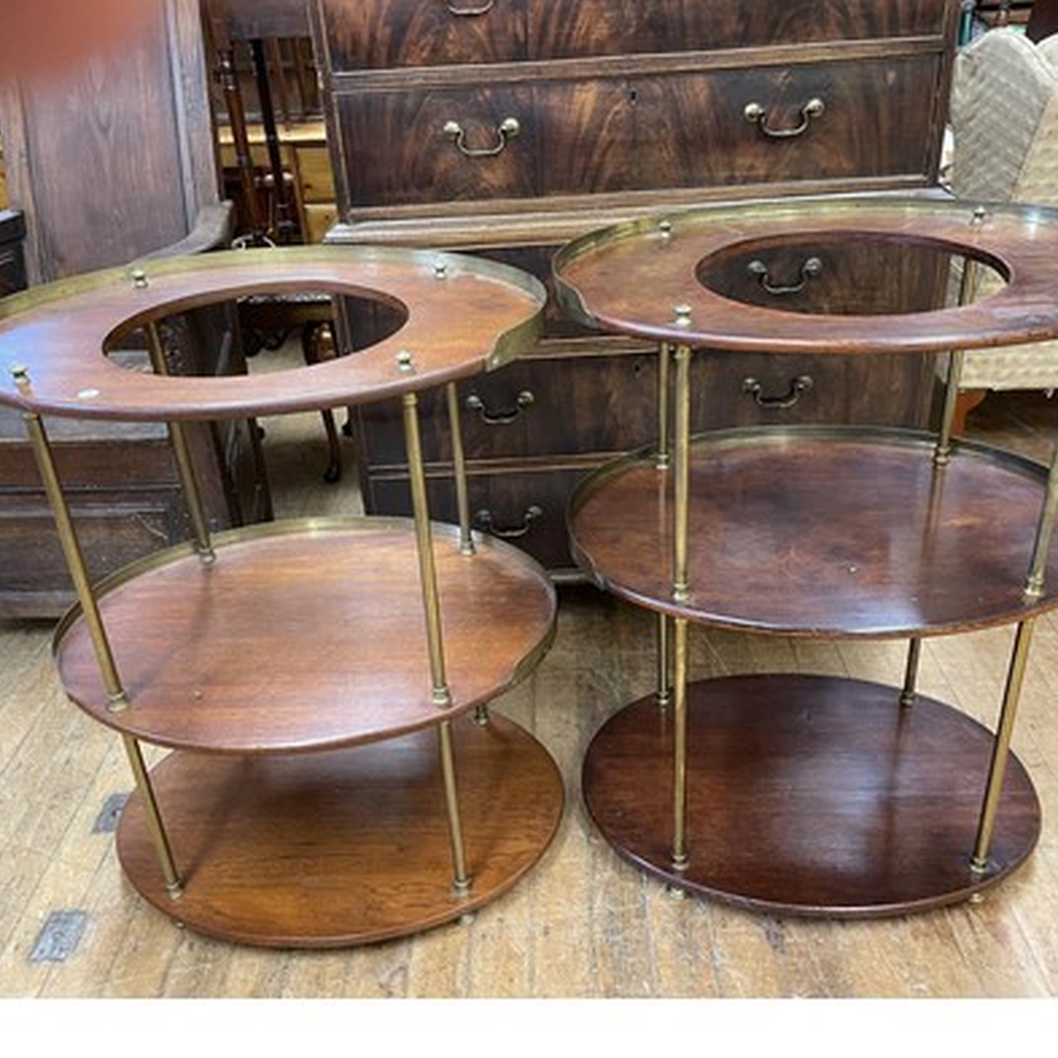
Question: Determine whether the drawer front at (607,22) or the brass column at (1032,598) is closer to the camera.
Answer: brass column

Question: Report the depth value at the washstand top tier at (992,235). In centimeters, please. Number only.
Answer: 181

